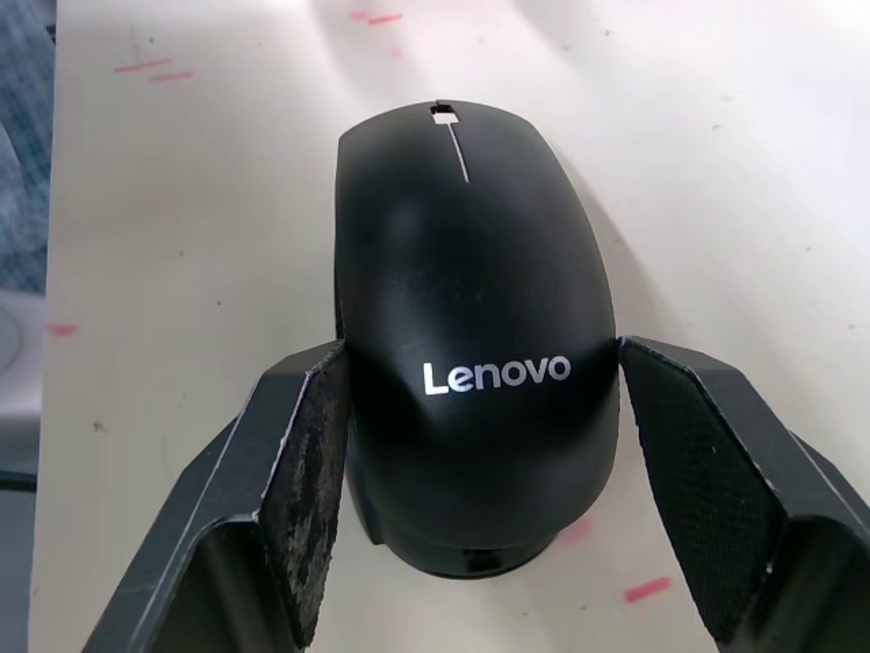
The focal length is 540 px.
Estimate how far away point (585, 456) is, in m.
0.101
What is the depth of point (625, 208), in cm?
17.8
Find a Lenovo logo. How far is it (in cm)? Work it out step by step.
Location: (464, 380)
Opposite edges: (424, 379), (570, 371)
Size in pixels = √((570 - 424)² + (379 - 371)²) = 146 px
True size ≈ 2.7 cm
Distance from the camera = focal length · true size / size in pixels = 540 · 2.7 / 146 = 10.0 cm
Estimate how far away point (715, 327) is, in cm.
15.6
